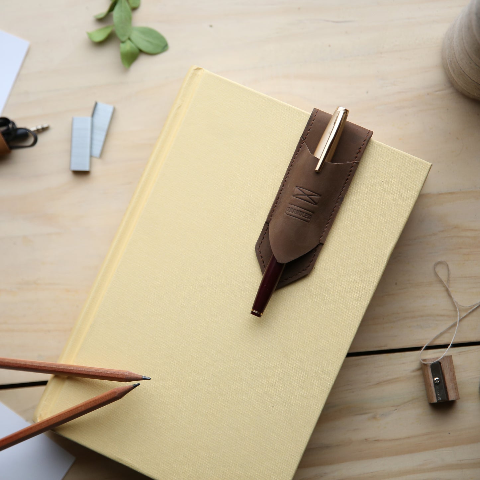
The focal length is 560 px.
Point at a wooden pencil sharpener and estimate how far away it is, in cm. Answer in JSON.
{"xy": [440, 380], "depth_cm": 37.1}
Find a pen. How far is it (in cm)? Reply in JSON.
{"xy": [322, 157], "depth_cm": 31.6}
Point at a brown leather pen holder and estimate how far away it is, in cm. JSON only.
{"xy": [308, 199], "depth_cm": 31.9}
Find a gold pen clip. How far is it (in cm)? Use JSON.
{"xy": [331, 137], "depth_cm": 31.7}
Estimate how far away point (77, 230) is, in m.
0.379
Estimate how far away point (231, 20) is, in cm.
38.7
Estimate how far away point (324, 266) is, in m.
0.328
